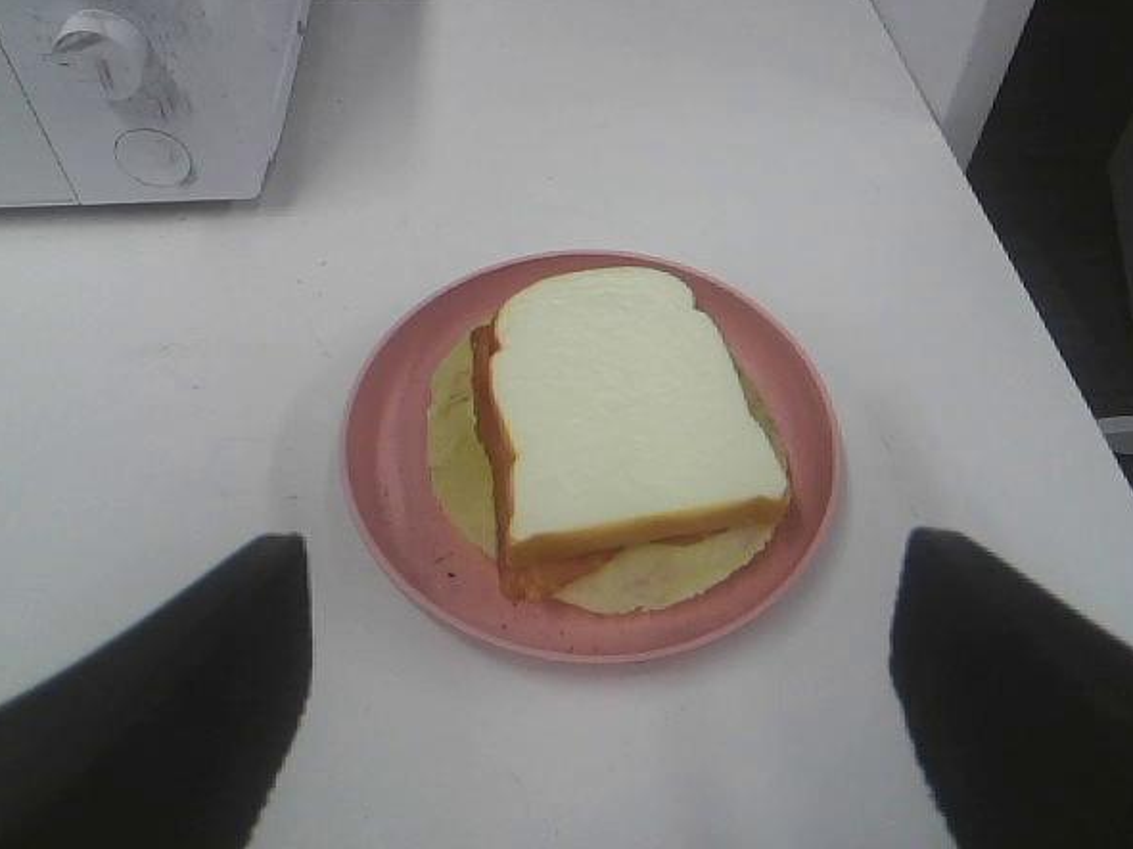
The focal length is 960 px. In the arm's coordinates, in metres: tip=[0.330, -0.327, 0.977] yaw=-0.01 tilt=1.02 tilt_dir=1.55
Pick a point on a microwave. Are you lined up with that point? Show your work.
Microwave: pixel (146, 45)
Where the gripper would land if lowered vertically: below the image
Error right in the image: about -0.195 m
Error up in the image: about 0.327 m
Image right, in the arm's axes = (cos(yaw), sin(yaw)) = (cos(-0.01), sin(-0.01)) = (1.000, -0.010)
Image up, in the arm's axes = (-sin(yaw), cos(yaw)) = (0.010, 1.000)
Move = error right * image right + error up * image up = -0.195 * (1.000, -0.010) + 0.327 * (0.010, 1.000) = (-0.192, 0.329) m
Goal = tip + move = (0.330, -0.327) + (-0.192, 0.329) = (0.138, 0.002) m
Distance to move = sqrt((-0.192)^2 + 0.329^2) = 0.381 m
Lined up (within 0.02 m)? 0.381 >= 0.02, so no
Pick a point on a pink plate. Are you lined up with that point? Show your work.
Pink plate: pixel (436, 566)
Where the gripper would land if lowered vertically: below the image
Error right in the image: about -0.054 m
Error up in the image: about 0.116 m
Image right, in the arm's axes = (cos(yaw), sin(yaw)) = (cos(-0.01), sin(-0.01)) = (1.000, -0.010)
Image up, in the arm's axes = (-sin(yaw), cos(yaw)) = (0.010, 1.000)
Move = error right * image right + error up * image up = -0.054 * (1.000, -0.010) + 0.116 * (0.010, 1.000) = (-0.053, 0.117) m
Goal = tip + move = (0.330, -0.327) + (-0.053, 0.117) = (0.277, -0.210) m
Distance to move = sqrt((-0.053)^2 + 0.117^2) = 0.128 m
Lined up (within 0.02 m)? 0.128 >= 0.02, so no
